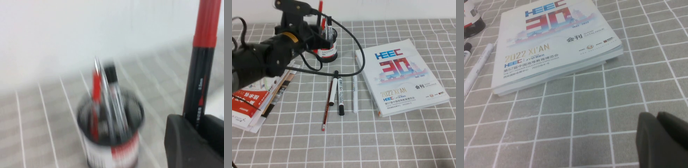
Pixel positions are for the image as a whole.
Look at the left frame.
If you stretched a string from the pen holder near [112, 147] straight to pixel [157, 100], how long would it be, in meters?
Roughly 0.220 m in a straight line.
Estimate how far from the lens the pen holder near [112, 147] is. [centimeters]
Estimated at 28.4 cm.
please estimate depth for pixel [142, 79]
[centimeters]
Depth: 53.2 cm.
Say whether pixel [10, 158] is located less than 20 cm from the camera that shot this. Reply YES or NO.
NO
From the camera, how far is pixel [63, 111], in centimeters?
Estimated at 46.0 cm.
